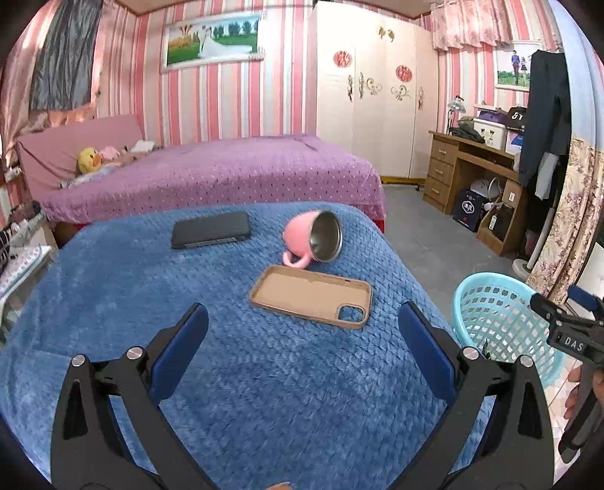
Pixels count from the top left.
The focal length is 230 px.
With an aperture of 4.3 cm, is the gripper wide enough for the pink mug at x=324, y=233? (Y/N)
N
Moving the pink mug at x=324, y=233 horizontally to reach the blue basket at x=489, y=305: right or left?
right
Which way must the black phone at x=227, y=227 move to reach the blue basket at x=489, y=305, left or right?
right
The tan phone case at x=302, y=293 is the destination. Which way should the blue basket at x=489, y=305 be pushed: left or right?
left
